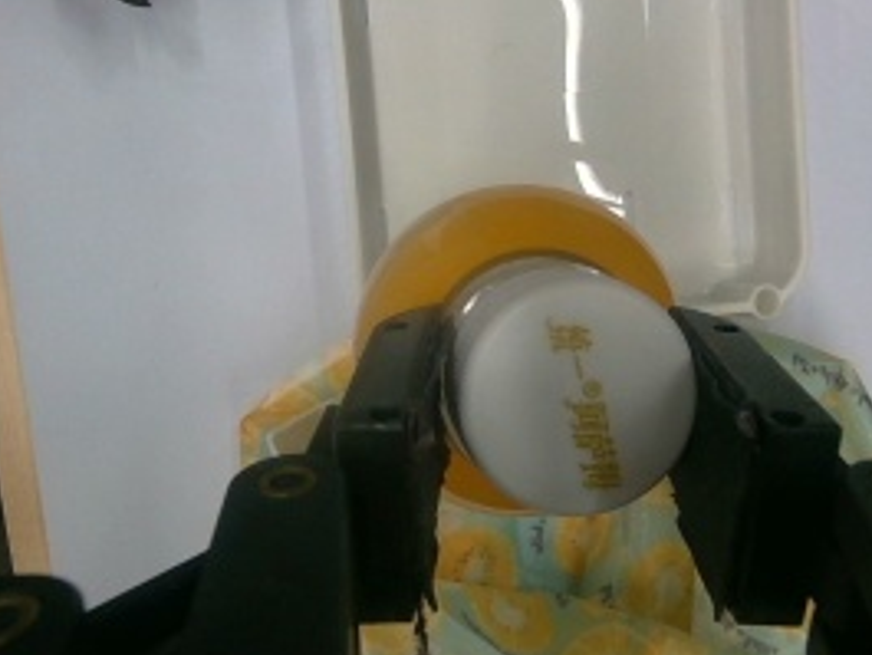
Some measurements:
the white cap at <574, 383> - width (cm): 3.1
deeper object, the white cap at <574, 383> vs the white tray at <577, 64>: white tray
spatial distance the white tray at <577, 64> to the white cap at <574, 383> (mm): 281
